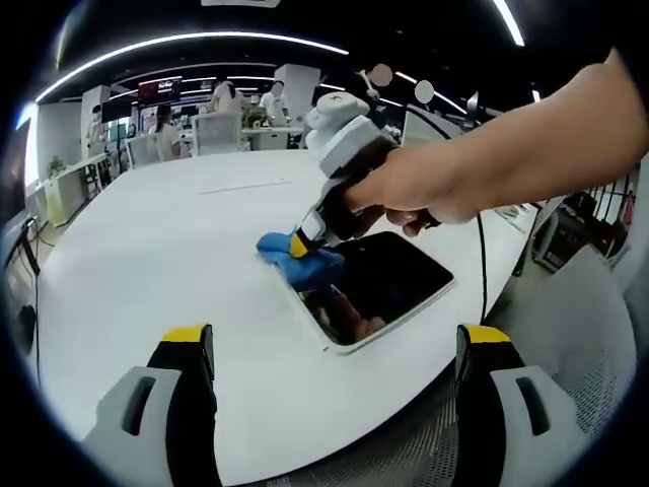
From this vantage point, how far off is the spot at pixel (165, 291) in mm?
216 mm.
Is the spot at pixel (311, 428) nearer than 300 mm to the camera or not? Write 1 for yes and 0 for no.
1
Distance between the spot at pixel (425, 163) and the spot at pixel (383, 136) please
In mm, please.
59 mm.
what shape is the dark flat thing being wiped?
It's a rectangle with rounded corners.
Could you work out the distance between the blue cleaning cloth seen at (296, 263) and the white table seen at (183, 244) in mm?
218 mm.
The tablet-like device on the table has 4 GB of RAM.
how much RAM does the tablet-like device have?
It has 4 GB of RAM.
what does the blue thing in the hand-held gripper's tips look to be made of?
It looks like soft fabric.
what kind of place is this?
an open-plan office
